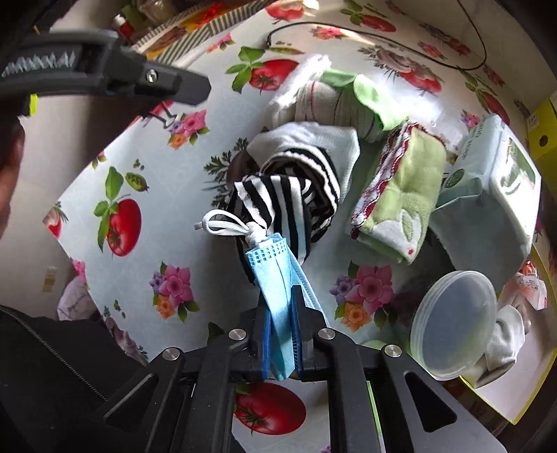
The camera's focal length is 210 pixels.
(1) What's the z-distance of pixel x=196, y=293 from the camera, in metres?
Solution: Pixel x=196, y=293 sits about 0.174m away.
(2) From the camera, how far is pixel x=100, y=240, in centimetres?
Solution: Looks like 20.5cm.
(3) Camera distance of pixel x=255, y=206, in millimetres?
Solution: It's roughly 120mm from the lens.
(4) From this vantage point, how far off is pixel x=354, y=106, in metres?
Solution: Roughly 0.133m.
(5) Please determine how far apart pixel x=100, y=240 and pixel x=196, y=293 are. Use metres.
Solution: It comes to 0.166m.
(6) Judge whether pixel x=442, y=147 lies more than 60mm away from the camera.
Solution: yep
